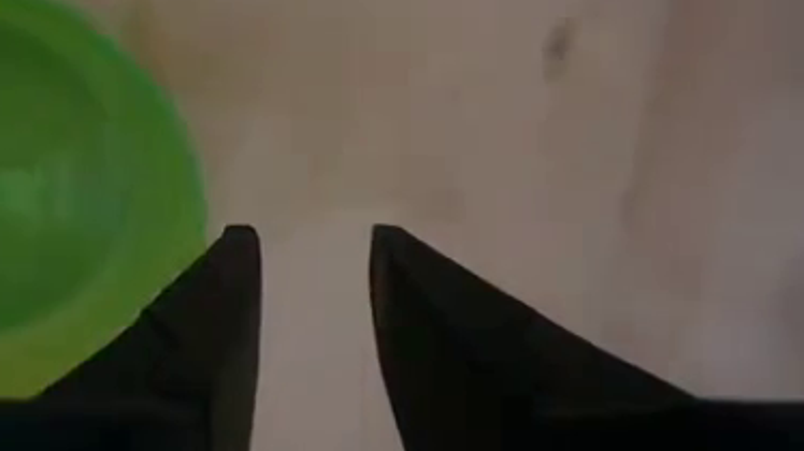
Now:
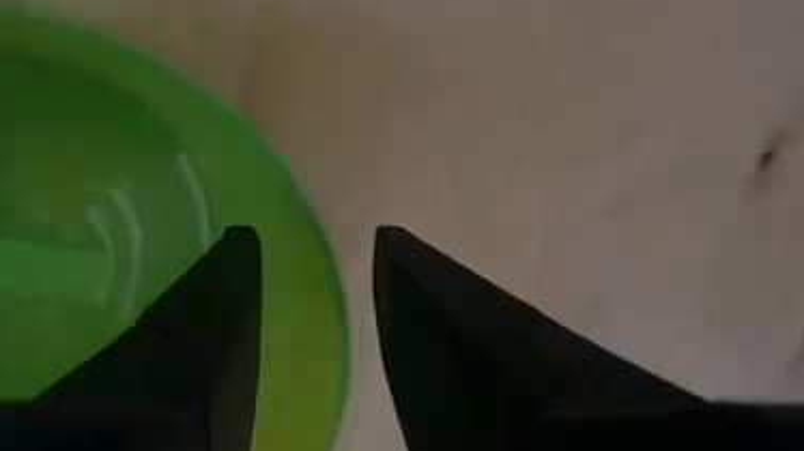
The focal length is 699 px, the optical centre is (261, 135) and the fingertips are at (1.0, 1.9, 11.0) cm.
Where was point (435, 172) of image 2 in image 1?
[295, 92]
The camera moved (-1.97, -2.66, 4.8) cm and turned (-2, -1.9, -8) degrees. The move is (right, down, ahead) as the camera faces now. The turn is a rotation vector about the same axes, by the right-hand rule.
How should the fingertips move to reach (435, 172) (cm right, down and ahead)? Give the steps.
Match in image 1: (295, 92)
Lens distortion: small
Corrected for the turn = (295, 92) rotated by (2, 1.9, 8) degrees = (326, 74)
Parallax in x = 326 − 435 = -109 px
Pixels from centre = 326 − 261 = 65 px
Depth = (focal length × move right − pixels from centre × move ahead) / parallax = (699 × (-1.97) − 65 × 4.8) / (-109) = (-1377.03 − 312) / (-109) = -1689.03 / (-109) = 15.5 cm
Right of the camera = (x − centre x) × depth / focal length = (435 − 261) × 15.5 / 699 = 3.9 cm
Down from the camera = (y − centre y) × depth / focal length = (172 − 135) × 15.5 / 699 = 0.8 cm
From the fingertips = (right, down, depth) − fingertips = (3.9, 0.8, 15.5) − (1.0, 1.9, 11.0) = (2.9, -1.1, 4.5) cm
Between the fingers? no
